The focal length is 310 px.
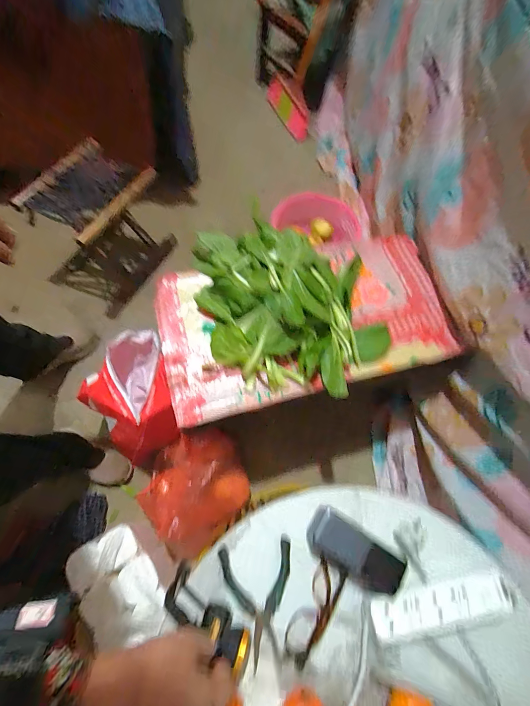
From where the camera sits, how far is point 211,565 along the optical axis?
45.5 cm

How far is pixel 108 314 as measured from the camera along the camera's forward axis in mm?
1105

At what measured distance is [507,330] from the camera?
23.62 inches

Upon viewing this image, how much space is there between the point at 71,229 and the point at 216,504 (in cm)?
92.6

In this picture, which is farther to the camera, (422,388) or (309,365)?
(422,388)

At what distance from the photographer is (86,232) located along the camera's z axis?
935 millimetres

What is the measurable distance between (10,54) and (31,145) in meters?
0.25

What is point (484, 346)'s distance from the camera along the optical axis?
64.9 centimetres

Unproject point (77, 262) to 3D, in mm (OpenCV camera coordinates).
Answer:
(-668, -319, 1086)

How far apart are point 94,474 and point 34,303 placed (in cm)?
60.8

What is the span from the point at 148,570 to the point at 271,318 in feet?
2.06

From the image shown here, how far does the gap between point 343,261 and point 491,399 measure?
449 millimetres

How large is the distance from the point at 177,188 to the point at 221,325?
2.905 feet

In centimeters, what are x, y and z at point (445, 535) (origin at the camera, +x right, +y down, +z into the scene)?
(27.4, 27.9, 48.2)

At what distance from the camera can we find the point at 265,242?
74.2cm

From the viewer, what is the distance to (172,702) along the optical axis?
27.8 cm

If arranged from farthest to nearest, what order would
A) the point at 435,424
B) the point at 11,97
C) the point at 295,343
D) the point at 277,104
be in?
the point at 277,104
the point at 11,97
the point at 435,424
the point at 295,343

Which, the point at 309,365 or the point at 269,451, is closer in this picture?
the point at 309,365

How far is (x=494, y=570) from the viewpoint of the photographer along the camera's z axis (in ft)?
1.49

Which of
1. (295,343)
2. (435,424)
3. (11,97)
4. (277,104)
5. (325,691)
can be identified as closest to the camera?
(325,691)

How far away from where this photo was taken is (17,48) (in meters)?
0.89

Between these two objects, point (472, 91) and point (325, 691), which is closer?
point (325, 691)

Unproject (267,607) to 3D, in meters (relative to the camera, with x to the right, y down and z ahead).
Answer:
(0.002, 0.365, 0.446)
